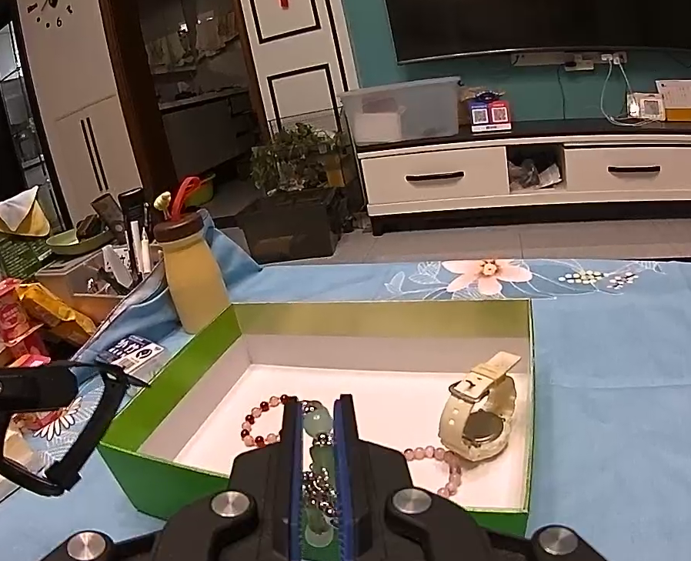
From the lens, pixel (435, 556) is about 6.5 centimetres away.
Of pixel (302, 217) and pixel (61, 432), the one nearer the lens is pixel (61, 432).
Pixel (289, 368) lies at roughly 45.1 centimetres from the camera.
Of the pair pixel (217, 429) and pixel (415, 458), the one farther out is pixel (217, 429).
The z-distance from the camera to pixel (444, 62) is 192.8 centimetres.
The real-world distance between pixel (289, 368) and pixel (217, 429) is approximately 9.8 centimetres.
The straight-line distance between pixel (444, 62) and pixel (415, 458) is 198.8 centimetres.
